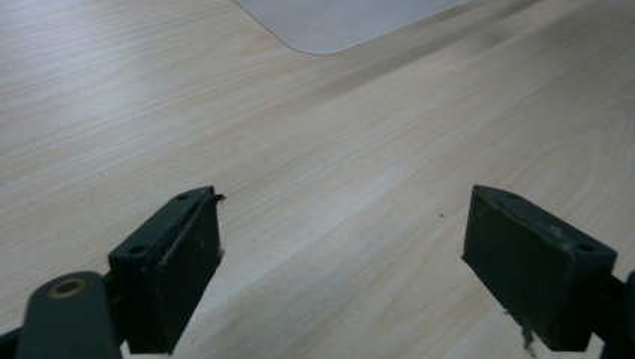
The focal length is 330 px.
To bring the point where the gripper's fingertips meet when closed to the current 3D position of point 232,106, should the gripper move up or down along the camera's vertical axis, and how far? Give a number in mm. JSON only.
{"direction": "up", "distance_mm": 50}

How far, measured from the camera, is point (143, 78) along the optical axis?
19.3 centimetres

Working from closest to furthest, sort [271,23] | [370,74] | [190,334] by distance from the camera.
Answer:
[190,334]
[370,74]
[271,23]

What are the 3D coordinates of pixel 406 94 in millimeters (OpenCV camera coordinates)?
(59, -56, 215)

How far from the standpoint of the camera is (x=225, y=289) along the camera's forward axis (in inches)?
5.10

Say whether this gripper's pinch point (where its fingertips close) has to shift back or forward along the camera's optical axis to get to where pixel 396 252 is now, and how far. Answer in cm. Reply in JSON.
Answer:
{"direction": "forward", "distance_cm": 3.5}

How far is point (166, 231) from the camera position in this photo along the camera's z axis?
7.0cm

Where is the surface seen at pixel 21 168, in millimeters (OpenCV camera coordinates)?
(-137, -5, 149)

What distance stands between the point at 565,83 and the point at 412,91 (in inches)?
5.18

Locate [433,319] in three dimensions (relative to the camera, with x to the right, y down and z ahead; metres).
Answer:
(0.047, 0.057, 0.133)

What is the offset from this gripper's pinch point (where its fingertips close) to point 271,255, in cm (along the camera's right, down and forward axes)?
(-2.9, 2.5, 2.7)

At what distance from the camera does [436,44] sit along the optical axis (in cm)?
25.6

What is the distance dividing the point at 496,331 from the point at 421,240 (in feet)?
0.153

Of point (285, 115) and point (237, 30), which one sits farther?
point (237, 30)

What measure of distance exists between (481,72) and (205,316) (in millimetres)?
242

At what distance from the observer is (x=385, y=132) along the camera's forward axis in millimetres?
192

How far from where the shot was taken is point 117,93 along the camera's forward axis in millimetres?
183

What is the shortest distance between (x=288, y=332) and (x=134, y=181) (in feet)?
0.325

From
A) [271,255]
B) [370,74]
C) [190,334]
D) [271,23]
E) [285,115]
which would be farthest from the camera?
[271,23]

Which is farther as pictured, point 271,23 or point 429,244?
point 271,23

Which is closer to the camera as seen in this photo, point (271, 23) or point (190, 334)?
point (190, 334)

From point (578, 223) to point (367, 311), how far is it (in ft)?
0.421

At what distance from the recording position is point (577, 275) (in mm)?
62

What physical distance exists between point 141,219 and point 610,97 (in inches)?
12.81

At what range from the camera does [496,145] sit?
0.648 ft

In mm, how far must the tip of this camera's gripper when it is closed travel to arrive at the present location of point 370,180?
60

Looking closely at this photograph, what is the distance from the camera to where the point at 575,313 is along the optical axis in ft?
0.212
